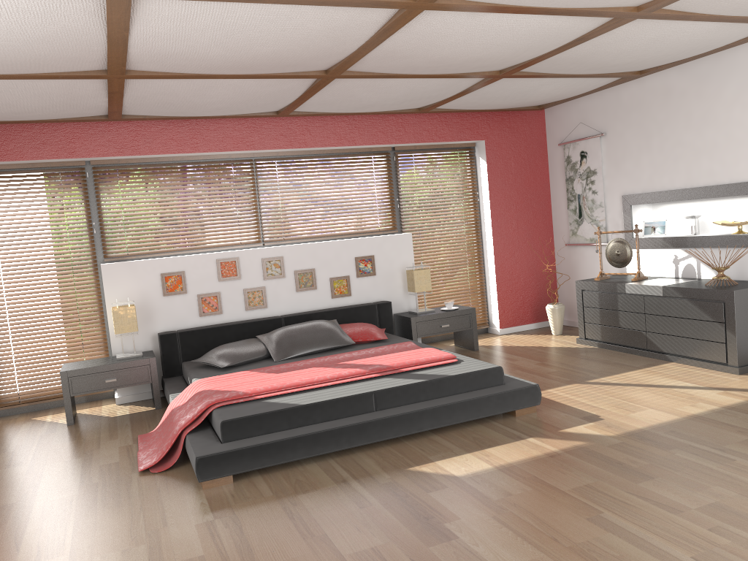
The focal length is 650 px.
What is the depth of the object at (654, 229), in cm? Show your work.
Edges: (643, 228), (665, 228)
Real size ≈ 20.4 cm
Size in the image = 665 - 643 = 22 px
Depth = focal length * real size / size in the image = 650 * 20.4 / 22 = 602.7 cm
